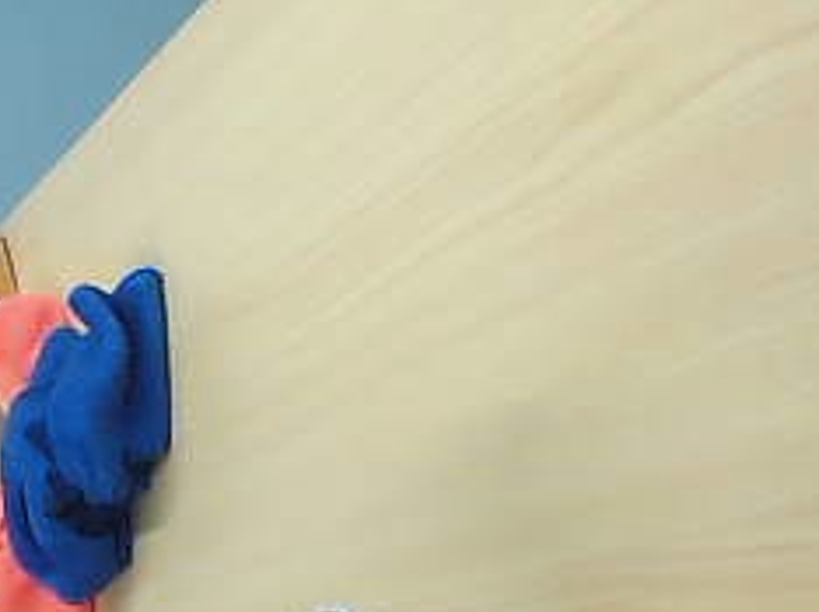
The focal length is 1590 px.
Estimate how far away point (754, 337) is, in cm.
44.4
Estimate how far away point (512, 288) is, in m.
0.553
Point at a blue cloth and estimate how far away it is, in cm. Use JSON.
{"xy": [85, 424], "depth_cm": 79.2}
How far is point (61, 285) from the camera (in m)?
1.009
